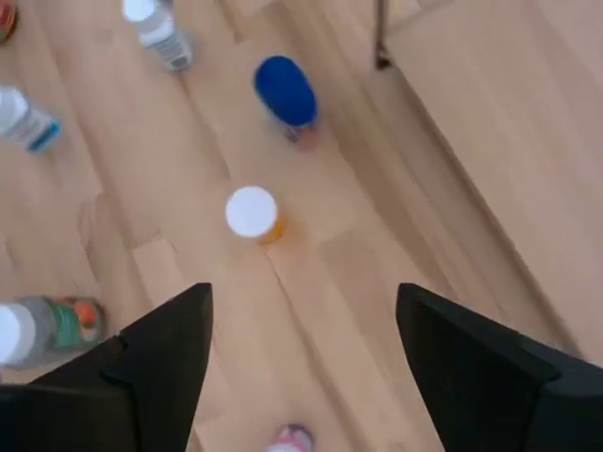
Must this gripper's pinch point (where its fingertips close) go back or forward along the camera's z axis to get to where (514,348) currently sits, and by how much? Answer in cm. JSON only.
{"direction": "back", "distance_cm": 3.8}

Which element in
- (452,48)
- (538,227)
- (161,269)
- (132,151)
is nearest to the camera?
(538,227)

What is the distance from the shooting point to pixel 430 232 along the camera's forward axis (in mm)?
389

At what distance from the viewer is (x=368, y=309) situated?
0.38 m

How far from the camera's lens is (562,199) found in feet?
1.10

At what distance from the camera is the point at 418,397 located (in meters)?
0.36

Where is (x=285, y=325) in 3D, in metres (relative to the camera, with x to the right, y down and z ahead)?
(-0.016, 0.096, 0.391)

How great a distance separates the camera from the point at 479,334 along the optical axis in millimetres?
76

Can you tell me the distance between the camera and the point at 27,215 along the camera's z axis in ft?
1.48

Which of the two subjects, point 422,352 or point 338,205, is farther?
point 338,205

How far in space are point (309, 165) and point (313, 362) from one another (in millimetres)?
193

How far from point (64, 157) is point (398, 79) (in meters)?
0.39

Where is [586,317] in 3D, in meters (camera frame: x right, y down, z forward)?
(0.213, 0.069, 0.320)

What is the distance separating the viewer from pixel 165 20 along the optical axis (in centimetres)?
39.2

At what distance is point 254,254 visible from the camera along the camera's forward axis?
40.7 centimetres

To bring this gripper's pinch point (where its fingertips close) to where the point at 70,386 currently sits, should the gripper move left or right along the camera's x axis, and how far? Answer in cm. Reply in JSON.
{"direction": "left", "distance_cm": 3.4}

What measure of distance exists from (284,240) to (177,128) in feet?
0.58

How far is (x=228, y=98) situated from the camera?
44.2 cm

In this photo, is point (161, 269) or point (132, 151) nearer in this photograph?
point (161, 269)

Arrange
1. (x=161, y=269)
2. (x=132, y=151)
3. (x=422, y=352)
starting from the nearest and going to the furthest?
1. (x=422, y=352)
2. (x=161, y=269)
3. (x=132, y=151)

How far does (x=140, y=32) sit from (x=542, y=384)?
440 mm

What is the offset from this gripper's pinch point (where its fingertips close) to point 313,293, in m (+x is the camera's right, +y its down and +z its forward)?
(0.009, 0.045, 0.283)

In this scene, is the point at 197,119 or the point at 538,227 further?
the point at 197,119

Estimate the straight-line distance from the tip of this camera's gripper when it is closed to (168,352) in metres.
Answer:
0.05

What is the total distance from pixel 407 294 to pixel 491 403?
0.04 m

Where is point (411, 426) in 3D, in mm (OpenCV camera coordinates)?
(96, 176, 362)

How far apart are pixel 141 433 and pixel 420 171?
1.237 ft
